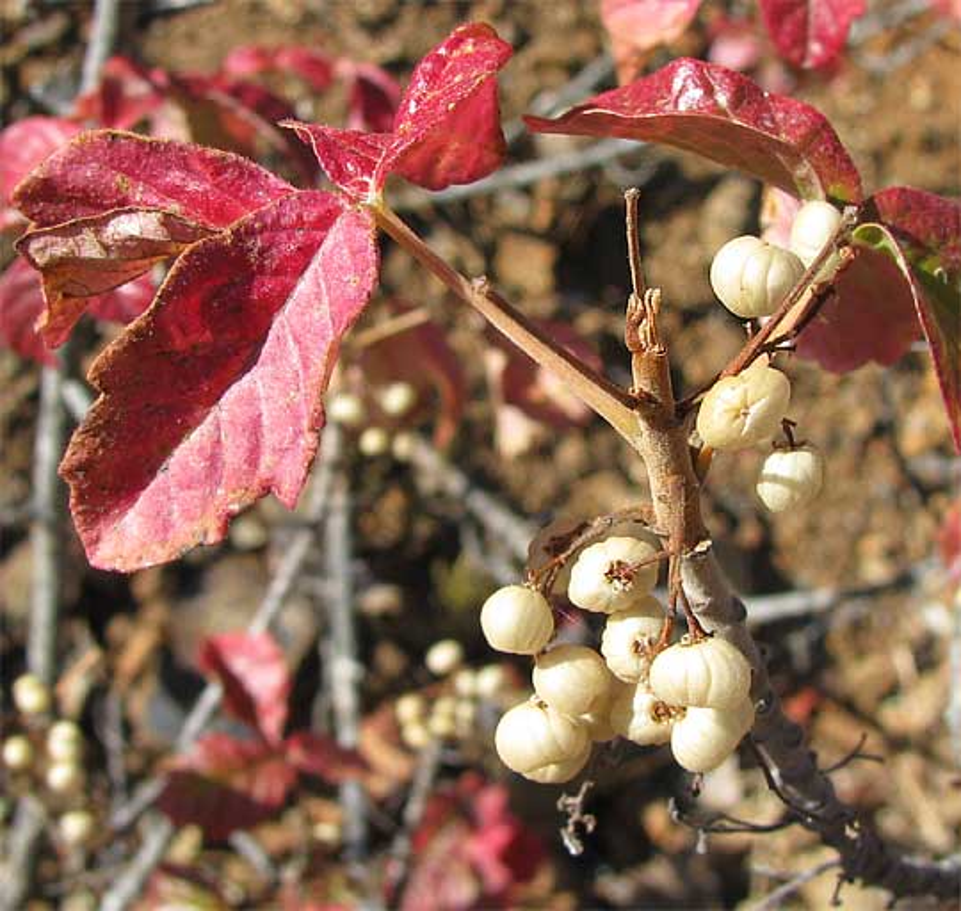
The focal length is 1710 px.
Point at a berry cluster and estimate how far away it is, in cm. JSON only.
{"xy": [762, 383], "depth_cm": 8.6}
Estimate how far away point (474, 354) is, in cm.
23.7
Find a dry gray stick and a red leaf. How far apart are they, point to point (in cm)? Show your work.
Dry gray stick: at (342, 655), depth ≈ 20.0 cm
Red leaf: at (218, 381), depth ≈ 9.2 cm
Offset in the image plane ≈ 2.7 cm
Depth offset = 20.0 - 9.2 = 10.8 cm
Total distance = √(offset in the image plane² + depth offset²) = √(2.7² + 10.8²) = 11.1 cm
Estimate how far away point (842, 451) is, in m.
0.238
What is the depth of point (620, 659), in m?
0.093
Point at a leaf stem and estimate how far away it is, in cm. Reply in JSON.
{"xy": [522, 333], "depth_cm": 8.8}
